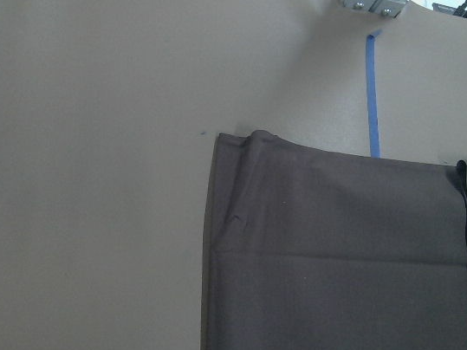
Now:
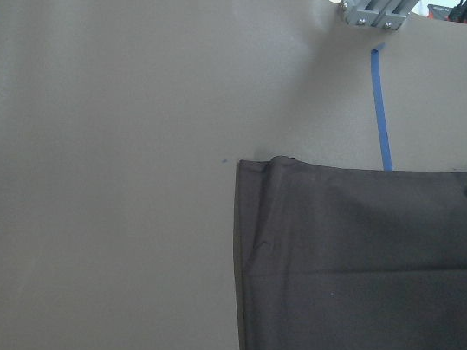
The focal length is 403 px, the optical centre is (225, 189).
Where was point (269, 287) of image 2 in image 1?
[238, 264]
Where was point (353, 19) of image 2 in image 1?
[350, 2]
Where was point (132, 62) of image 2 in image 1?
[117, 26]
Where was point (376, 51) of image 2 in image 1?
[372, 37]
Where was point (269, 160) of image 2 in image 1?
[249, 135]
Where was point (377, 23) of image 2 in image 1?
[375, 9]
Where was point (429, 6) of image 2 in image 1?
[434, 4]
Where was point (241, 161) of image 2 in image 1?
[220, 134]
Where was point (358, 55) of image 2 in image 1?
[353, 40]
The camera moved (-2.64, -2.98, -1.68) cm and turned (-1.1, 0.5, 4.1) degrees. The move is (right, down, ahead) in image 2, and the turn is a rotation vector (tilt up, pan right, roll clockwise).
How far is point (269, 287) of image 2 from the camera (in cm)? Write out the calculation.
In image 1: (238, 264)
Lens distortion: small
Without the rotation = (238, 264) rotated by (1.1, -0.5, -4.1) degrees = (239, 255)
Disparity in y = 255 − 287 = -32 px
Pixels from centre = 255 − 189 = 66 px
Depth = (focal length × move down − pixels from centre × move ahead) ÷ disparity = (403 × (-2.98) − 66 × (-1.68)) ÷ (-32) = (-1200.94 − (-110.88)) ÷ (-32) = -1090.06 ÷ (-32) = 34.1 cm
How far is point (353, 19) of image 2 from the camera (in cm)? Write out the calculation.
In image 1: (350, 2)
Lens distortion: small
Without the rotation = (350, 2) rotated by (1.1, -0.5, -4.1) degrees = (333, -15)
Disparity in y = -15 − 19 = -34 px
Pixels from centre = -15 − 189 = -204 px
Depth = (focal length × move down − pixels from centre × move ahead) ÷ disparity = (403 × (-2.98) − (-204) × (-1.68)) ÷ (-34) = (-1200.94 − 342.72) ÷ (-34) = -1543.66 ÷ (-34) = 45.4 cm
